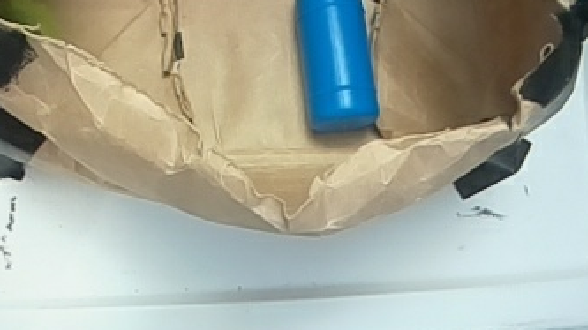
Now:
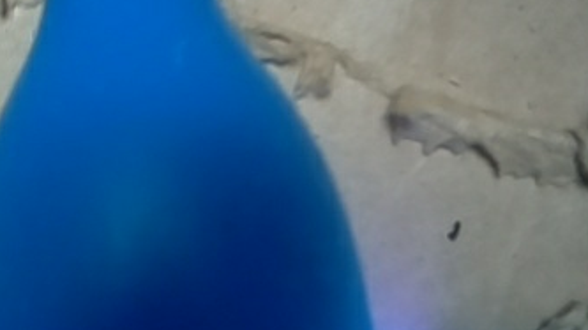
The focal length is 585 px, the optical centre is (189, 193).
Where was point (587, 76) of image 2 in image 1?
out of view
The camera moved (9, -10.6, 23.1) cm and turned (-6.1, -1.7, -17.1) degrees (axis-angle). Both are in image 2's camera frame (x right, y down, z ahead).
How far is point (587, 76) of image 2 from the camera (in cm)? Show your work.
Same point in image 1: out of view, so can't triangulate
Estimated depth ~ 6.0 cm
